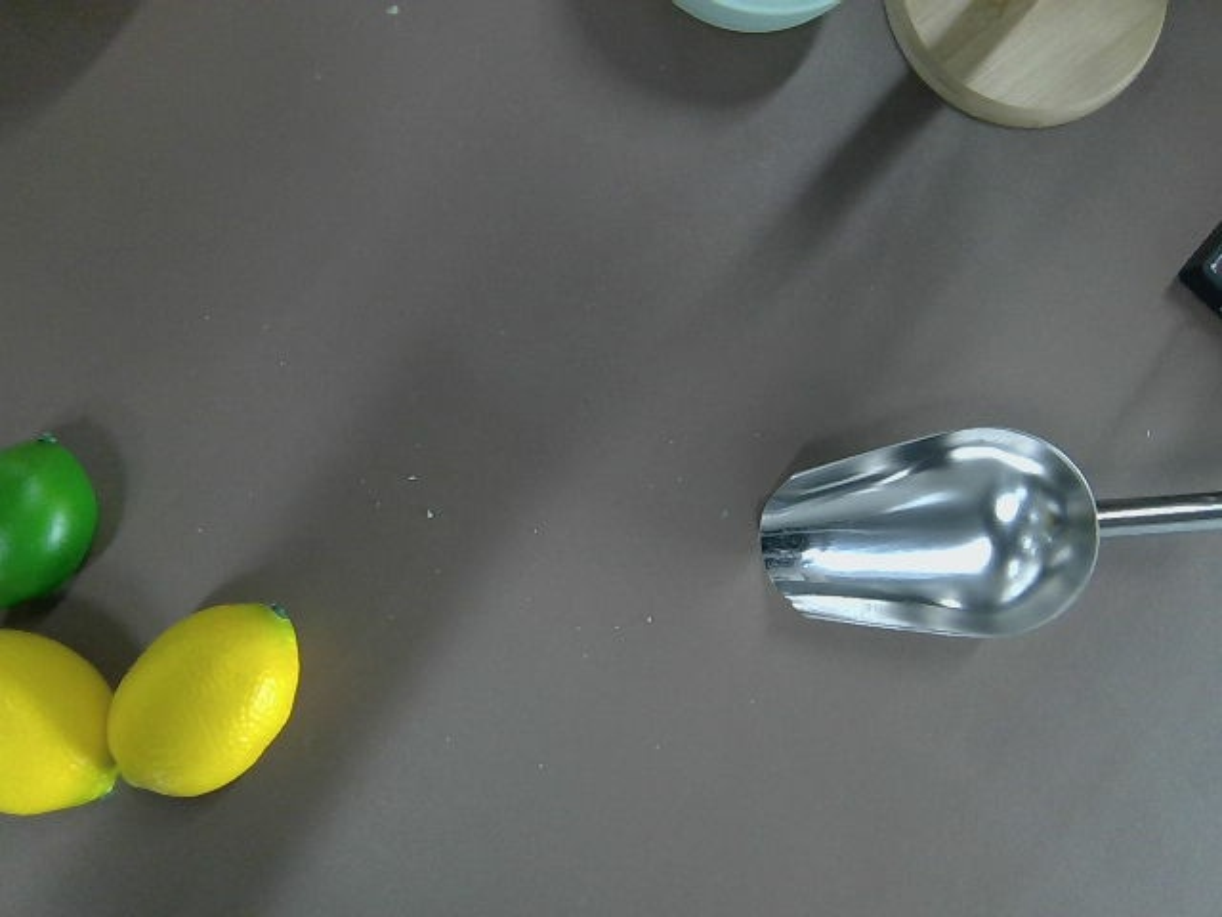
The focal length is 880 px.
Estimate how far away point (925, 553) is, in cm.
42.0
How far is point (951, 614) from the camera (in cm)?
41.9
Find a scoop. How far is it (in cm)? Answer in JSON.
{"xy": [961, 533], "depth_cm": 41.9}
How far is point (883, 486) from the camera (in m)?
0.42
